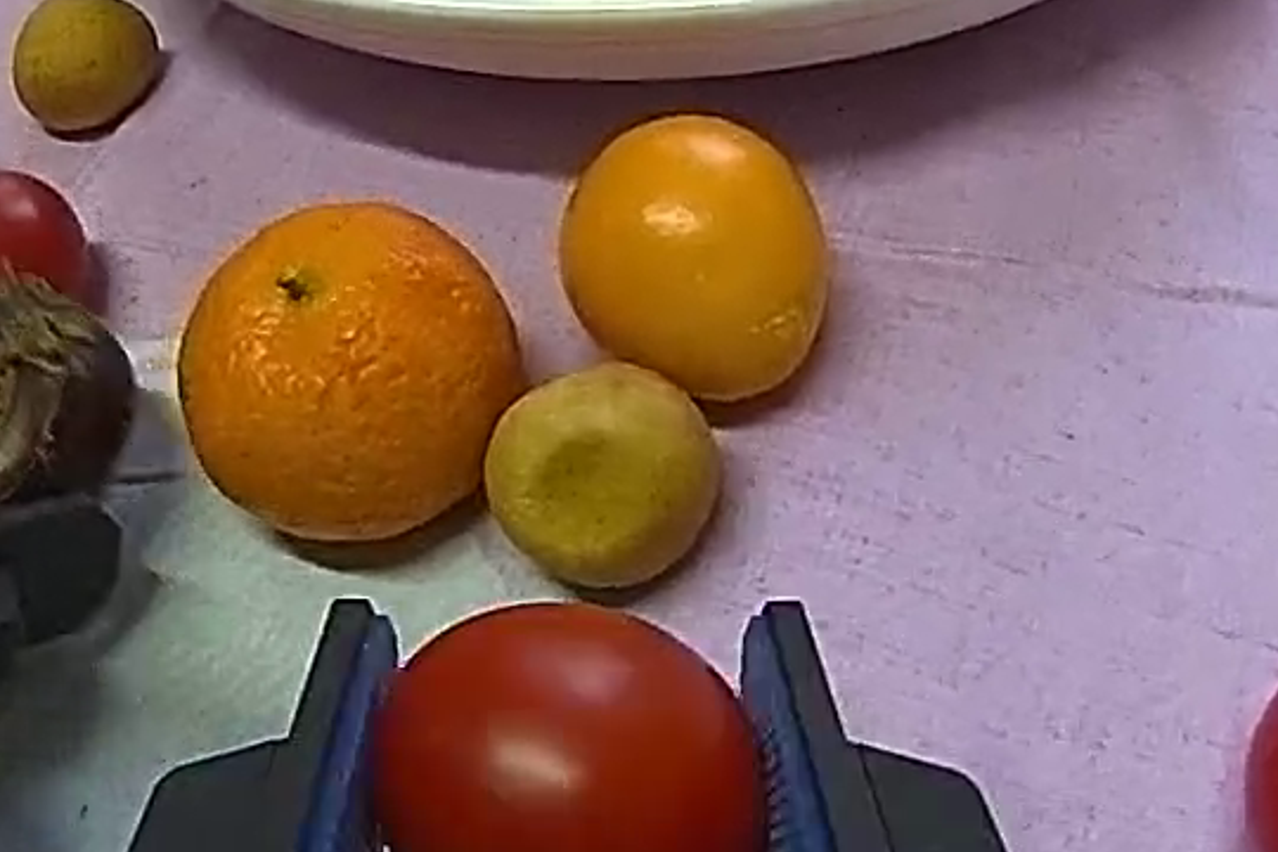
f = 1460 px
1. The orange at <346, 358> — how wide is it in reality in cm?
About 4.0 centimetres across.
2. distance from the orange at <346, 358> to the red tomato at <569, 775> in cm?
Looks like 8.1 centimetres.
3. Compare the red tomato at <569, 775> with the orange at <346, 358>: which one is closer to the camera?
Going with the red tomato.
